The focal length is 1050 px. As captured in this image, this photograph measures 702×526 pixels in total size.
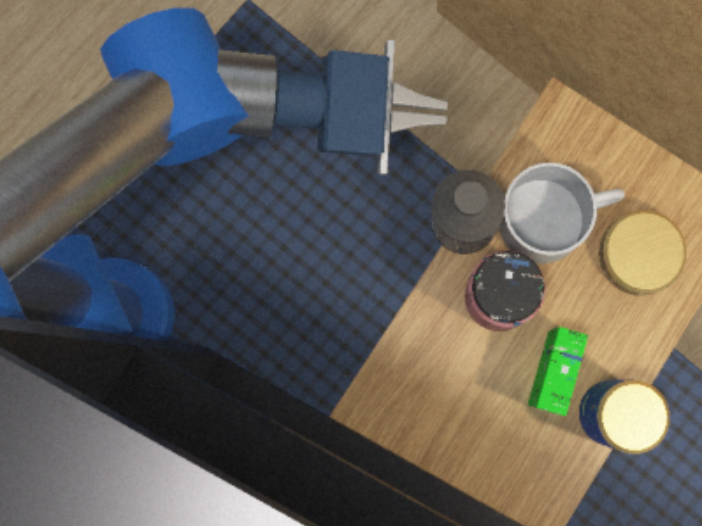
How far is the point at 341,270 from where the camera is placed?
1.073m

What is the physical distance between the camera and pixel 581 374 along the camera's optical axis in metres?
1.044

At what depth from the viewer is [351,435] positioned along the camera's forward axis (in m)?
1.036

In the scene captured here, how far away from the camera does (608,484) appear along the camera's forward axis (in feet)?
3.383

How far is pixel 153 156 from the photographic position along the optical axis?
0.776 metres

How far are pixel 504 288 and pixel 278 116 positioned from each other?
0.264 m

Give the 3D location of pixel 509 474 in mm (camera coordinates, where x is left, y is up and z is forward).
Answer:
(-158, -211, 1039)

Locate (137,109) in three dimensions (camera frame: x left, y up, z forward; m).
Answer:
(0.147, 0.108, 0.760)

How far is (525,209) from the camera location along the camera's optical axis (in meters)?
1.063

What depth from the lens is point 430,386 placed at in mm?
1053

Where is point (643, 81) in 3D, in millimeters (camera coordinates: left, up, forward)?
(-415, 259, 1452)

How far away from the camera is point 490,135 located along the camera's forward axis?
1855 millimetres

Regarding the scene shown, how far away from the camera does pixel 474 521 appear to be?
1.019m
